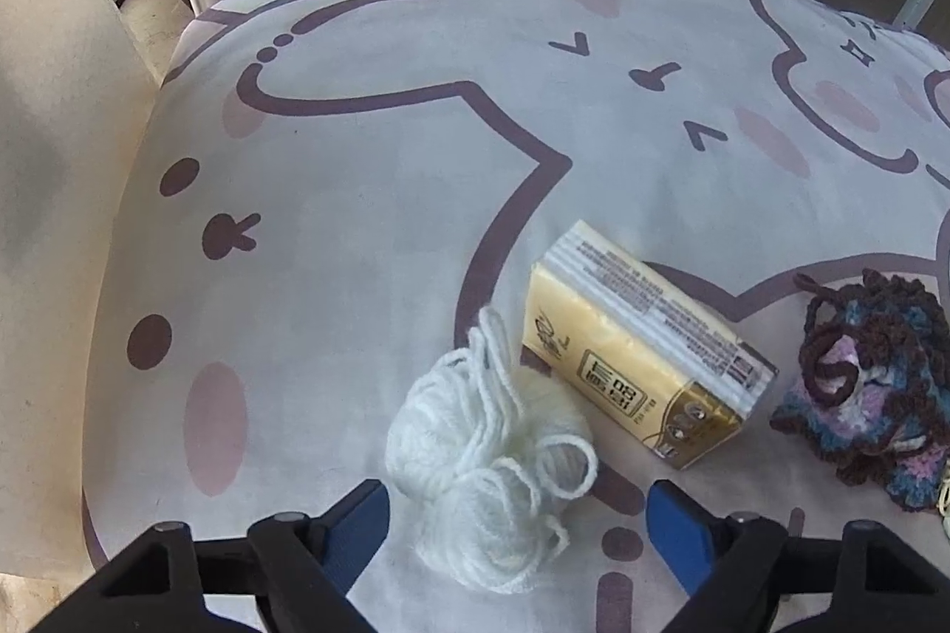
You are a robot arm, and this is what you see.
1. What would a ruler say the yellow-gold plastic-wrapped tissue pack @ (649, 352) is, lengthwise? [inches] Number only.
2.9
